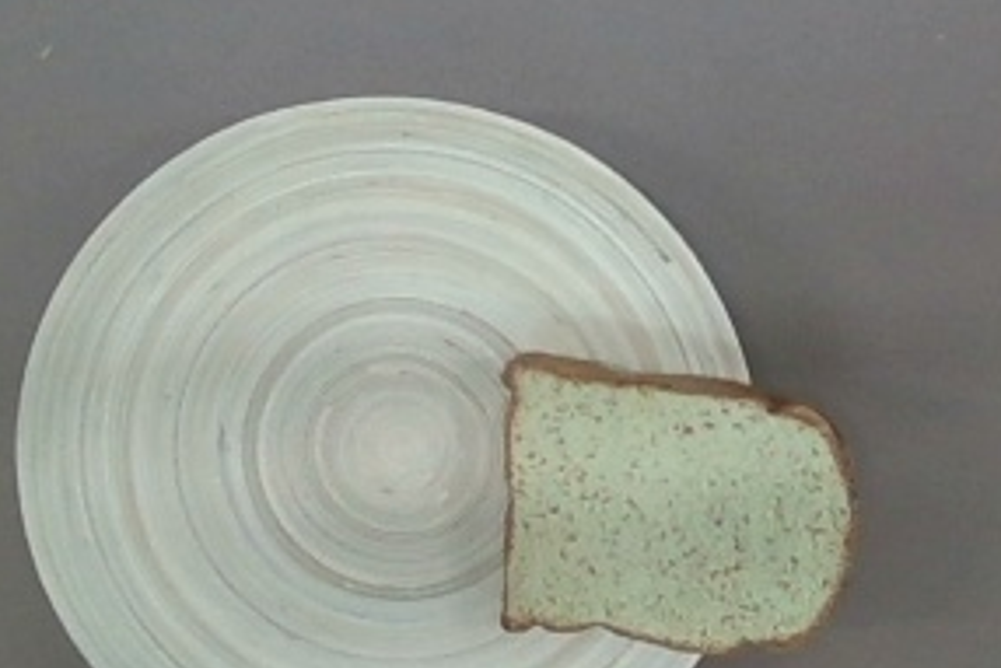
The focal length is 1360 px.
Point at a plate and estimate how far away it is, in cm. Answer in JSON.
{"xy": [257, 442], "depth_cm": 56.6}
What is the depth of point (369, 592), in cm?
57.7
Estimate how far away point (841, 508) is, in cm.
52.1
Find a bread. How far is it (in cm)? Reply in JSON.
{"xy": [677, 515], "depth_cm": 53.7}
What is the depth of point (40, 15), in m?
0.549
